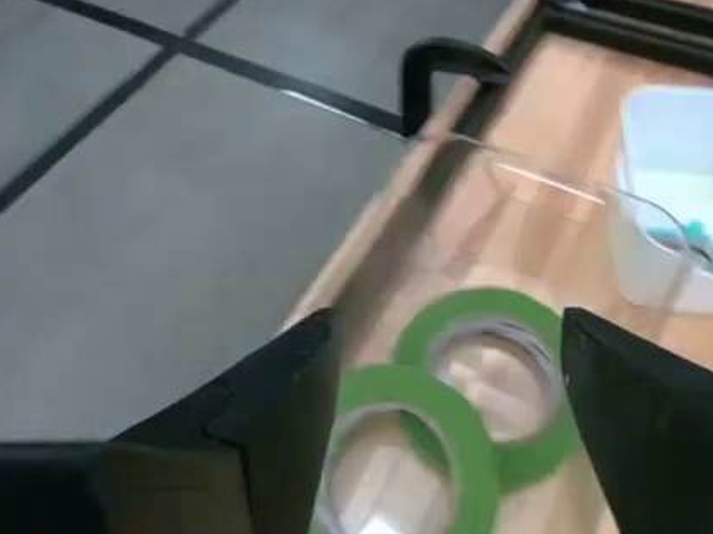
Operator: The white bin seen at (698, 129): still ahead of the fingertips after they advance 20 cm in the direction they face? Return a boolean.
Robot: true
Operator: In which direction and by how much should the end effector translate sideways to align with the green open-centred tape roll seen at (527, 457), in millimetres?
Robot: That's 59 mm to the right.
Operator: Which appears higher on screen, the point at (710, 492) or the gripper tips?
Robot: In the picture, the gripper tips appear higher than the point at (710, 492).
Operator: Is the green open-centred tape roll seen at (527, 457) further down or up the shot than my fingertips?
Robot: In the shot, the green open-centred tape roll seen at (527, 457) appears further down.
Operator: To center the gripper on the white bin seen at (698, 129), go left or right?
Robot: right
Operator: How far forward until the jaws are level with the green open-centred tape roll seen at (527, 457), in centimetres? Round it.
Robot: About 15 cm.
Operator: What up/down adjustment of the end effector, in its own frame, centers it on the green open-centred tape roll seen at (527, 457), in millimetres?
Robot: It's 168 mm down in the gripper's frame.
